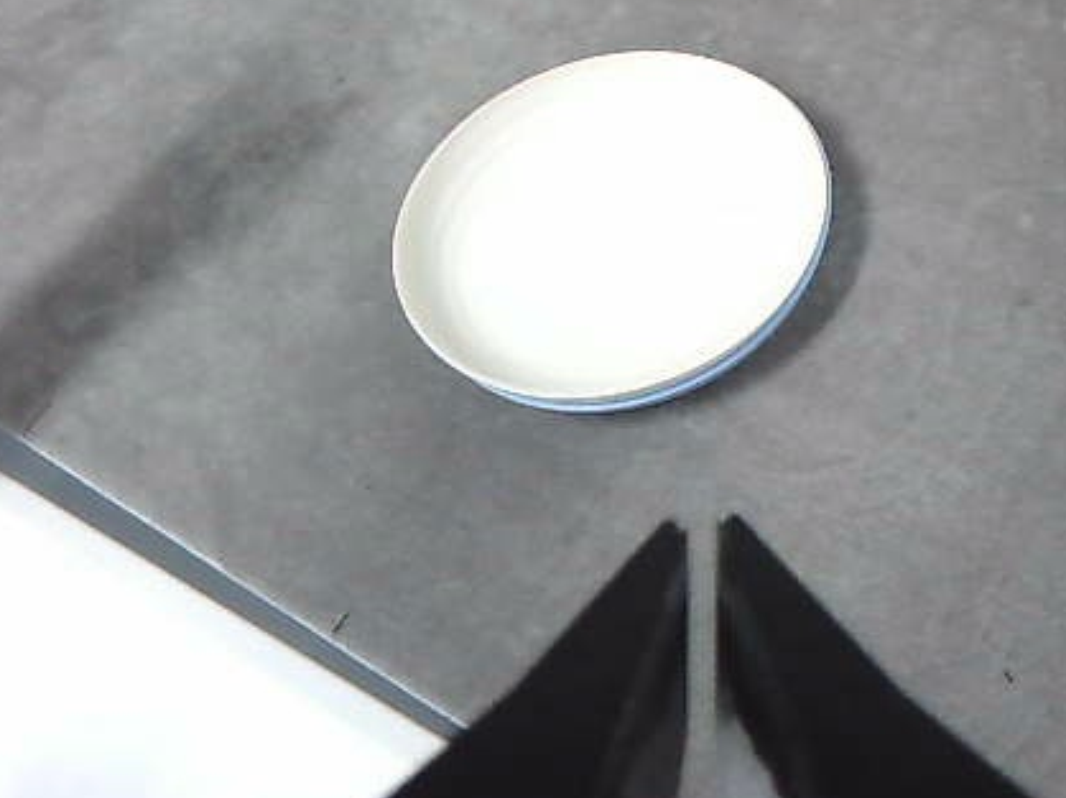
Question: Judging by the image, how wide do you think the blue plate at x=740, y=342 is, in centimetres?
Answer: 21 cm

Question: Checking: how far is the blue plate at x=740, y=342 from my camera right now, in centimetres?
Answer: 48 cm

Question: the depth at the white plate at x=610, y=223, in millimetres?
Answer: 548 mm

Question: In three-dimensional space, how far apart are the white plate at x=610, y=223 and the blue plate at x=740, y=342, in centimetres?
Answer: 11 cm

